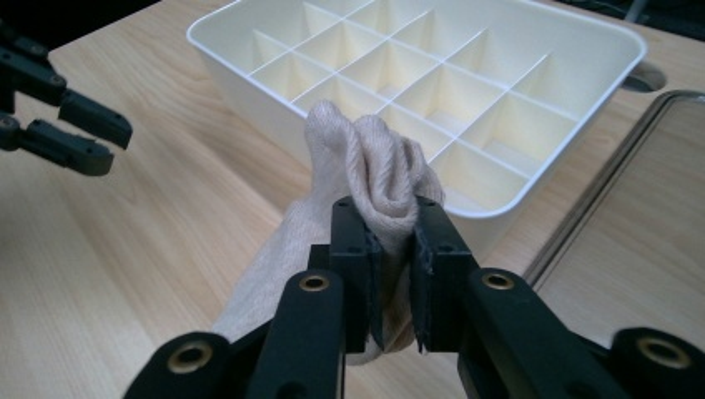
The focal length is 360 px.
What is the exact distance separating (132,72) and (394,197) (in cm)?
43.9

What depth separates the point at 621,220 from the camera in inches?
9.61

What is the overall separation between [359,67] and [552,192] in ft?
0.597

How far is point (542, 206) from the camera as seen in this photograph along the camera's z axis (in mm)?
256

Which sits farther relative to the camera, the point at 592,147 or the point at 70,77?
the point at 70,77

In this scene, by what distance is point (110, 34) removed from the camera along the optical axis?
0.470m

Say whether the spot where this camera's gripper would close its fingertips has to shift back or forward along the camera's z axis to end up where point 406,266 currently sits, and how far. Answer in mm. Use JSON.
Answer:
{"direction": "back", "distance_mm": 20}

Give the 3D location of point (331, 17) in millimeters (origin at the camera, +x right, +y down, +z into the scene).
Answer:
(-20, -176, 348)

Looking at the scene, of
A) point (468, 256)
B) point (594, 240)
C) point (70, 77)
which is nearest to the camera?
point (468, 256)

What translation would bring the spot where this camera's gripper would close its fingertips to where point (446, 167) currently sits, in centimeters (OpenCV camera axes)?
(5.8, -2.9, 14.5)

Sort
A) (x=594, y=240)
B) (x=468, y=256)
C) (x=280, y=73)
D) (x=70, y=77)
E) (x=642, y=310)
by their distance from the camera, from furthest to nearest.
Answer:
(x=70, y=77), (x=280, y=73), (x=594, y=240), (x=642, y=310), (x=468, y=256)

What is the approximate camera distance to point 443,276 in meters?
0.073

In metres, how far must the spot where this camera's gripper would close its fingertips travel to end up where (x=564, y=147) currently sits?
0.128

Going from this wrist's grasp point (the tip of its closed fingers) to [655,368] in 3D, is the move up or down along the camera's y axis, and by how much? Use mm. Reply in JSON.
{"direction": "down", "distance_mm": 17}

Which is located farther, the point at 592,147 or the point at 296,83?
the point at 296,83

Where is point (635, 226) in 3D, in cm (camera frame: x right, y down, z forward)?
(19.0, 1.9, 24.0)

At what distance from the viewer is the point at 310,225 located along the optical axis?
0.328 ft

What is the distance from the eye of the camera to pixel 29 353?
22.9cm

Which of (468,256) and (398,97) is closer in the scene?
(468,256)

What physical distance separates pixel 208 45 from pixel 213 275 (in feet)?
0.660

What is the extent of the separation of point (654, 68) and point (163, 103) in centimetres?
47.5

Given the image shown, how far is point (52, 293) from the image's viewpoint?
252mm

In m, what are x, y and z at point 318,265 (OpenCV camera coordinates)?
(-0.008, 0.015, 0.083)

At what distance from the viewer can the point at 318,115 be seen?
10.2 centimetres

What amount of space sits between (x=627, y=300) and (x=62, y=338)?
0.353 metres

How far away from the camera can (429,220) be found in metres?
0.088

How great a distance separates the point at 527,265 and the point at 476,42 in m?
0.193
